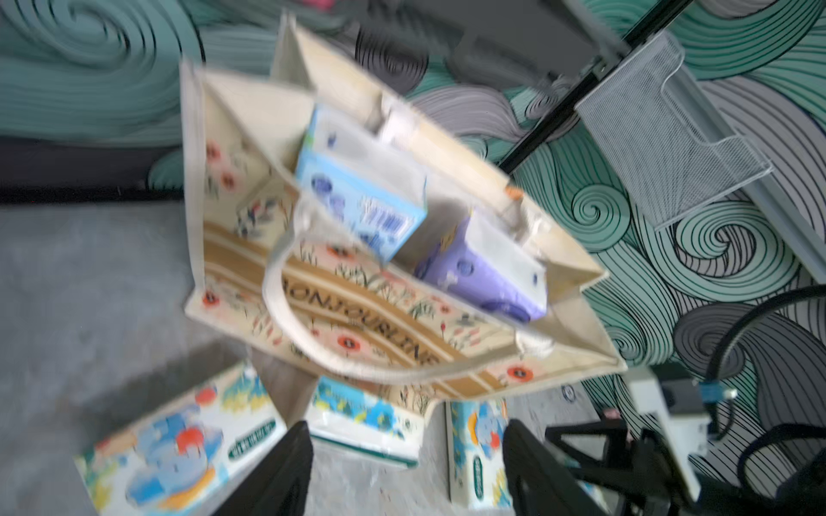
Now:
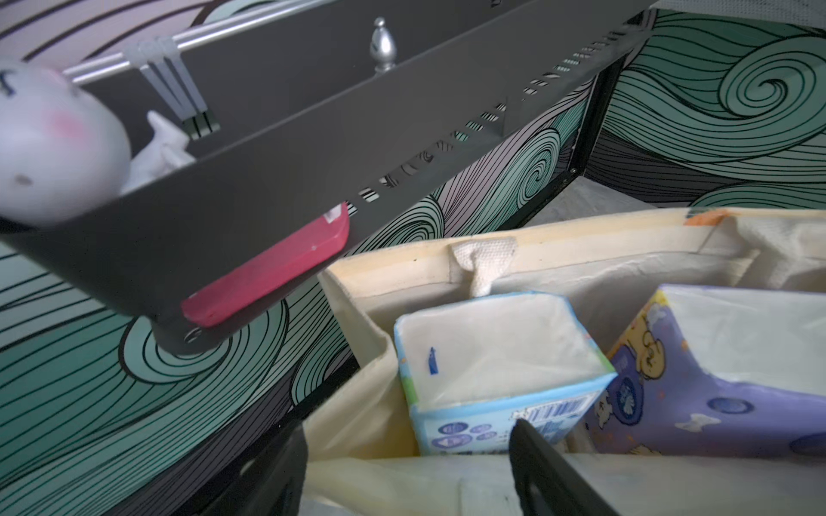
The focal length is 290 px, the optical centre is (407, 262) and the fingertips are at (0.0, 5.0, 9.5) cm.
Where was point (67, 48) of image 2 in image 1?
out of view
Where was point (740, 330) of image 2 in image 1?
[492, 243]
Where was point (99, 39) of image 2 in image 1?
out of view
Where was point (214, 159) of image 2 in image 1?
out of view
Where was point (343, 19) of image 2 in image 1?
out of view
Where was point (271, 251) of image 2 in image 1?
out of view
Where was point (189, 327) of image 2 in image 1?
out of view
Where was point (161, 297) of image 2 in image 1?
out of view
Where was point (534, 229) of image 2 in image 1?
[432, 124]
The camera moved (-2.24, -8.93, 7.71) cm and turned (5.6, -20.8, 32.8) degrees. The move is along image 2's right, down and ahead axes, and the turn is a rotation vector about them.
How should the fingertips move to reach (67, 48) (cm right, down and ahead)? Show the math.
Match in image 1: out of view, so can't triangulate
Estimated depth ≈ 14.4 cm
Right of the camera ≈ -16.9 cm
Down from the camera ≈ -10.0 cm
From the fingertips = (right, down, depth) - fingertips = (-16.9, -10.0, 14.4) - (0.0, 5.0, 9.5) = (-16.9, -15.0, 4.9) cm
Is that point where the fingertips would close? no
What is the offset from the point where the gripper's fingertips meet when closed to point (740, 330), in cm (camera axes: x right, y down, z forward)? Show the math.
Match in image 1: (492, 243)
Lens distortion: small
Corrected for the turn = (492, 243) rotated by (-5.6, 20.8, -32.8) degrees = (596, 186)
Shift in x = 596 - 740 = -144 px
Pixels from centre = 596 - 407 = 189 px
Depth = (focal length × move right - pixels from centre × move ahead) / shift = (290 × (-2.24) - 189 × 7.71) / (-144) = (-649.6 - 1457.19) / (-144) = -2106.79 / (-144) = 14.6 cm
Right of the camera ≈ 16.9 cm
Down from the camera ≈ 3.2 cm
From the fingertips = (right, down, depth) - fingertips = (16.9, 3.2, 14.6) - (0.0, 5.0, 9.5) = (16.9, -1.8, 5.1) cm
Is that point where the fingertips would close? no
